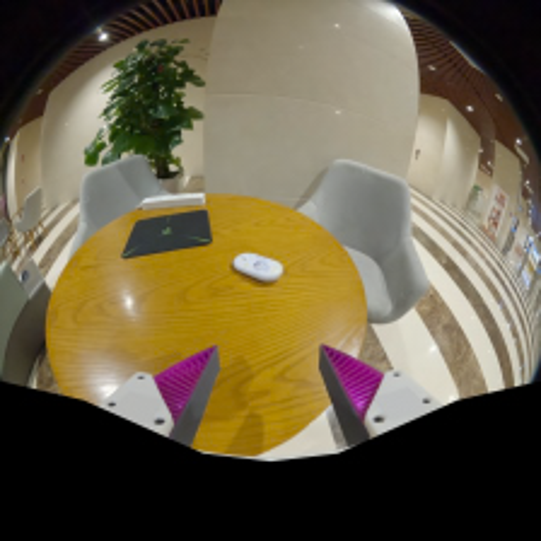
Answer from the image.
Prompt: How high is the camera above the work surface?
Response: 29.5 cm.

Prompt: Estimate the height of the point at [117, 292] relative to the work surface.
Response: 0.0 cm.

